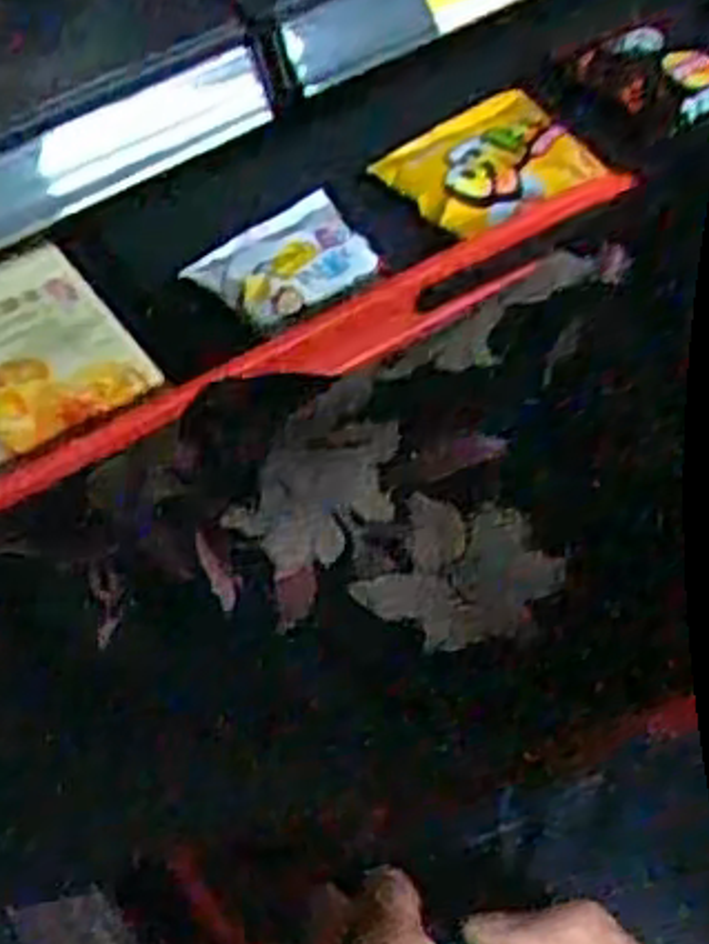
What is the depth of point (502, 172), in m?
0.96
